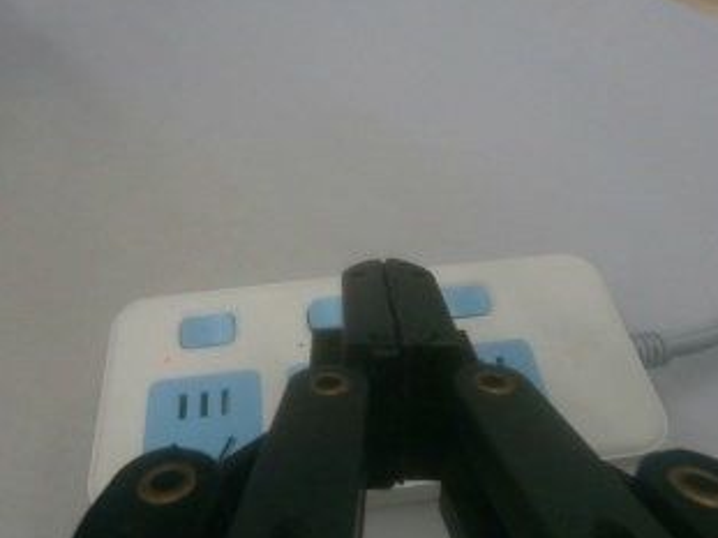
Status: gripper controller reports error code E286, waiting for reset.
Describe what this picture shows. A black gripper with its jaws closed is in front of a white power strip with blue sockets and buttons, lying on a pale surface.
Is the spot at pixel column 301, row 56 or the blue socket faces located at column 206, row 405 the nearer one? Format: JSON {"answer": "blue socket faces located at column 206, row 405"}
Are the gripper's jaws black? Yes, they are.
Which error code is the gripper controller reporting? Error code E286
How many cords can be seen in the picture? There is one cord in view.
